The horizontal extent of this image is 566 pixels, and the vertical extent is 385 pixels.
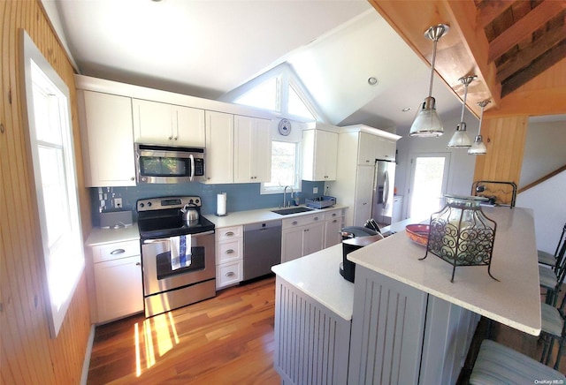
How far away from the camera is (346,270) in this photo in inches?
55.7

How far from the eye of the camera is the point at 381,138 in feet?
14.2

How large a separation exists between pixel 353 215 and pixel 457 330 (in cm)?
296

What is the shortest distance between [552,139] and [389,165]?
9.27 feet

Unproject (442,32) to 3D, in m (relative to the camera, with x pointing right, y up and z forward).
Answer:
(0.73, 0.74, 1.05)

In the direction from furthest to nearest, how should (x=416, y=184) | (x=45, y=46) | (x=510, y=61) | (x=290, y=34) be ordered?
(x=416, y=184) → (x=510, y=61) → (x=290, y=34) → (x=45, y=46)

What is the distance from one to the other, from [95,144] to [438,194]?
255 inches

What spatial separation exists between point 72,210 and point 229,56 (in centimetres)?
192

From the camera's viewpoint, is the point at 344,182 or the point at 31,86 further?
the point at 344,182

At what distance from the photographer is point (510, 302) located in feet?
2.43

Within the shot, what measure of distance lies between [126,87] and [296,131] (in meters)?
2.36

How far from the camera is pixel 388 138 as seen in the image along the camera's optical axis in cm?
453

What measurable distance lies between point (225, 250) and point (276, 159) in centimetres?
168

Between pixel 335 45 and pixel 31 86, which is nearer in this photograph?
pixel 31 86

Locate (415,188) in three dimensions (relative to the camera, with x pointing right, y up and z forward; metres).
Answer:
(3.40, 0.10, 5.87)

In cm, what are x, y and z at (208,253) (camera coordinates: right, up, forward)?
(-82, -68, 252)

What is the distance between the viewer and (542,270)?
2027 millimetres

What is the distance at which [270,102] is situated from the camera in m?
3.57

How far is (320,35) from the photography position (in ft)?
6.93

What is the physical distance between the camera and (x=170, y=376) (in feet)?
5.58

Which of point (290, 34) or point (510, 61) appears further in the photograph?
point (510, 61)

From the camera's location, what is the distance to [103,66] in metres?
2.16

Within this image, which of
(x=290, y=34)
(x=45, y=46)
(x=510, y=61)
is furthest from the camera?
(x=510, y=61)
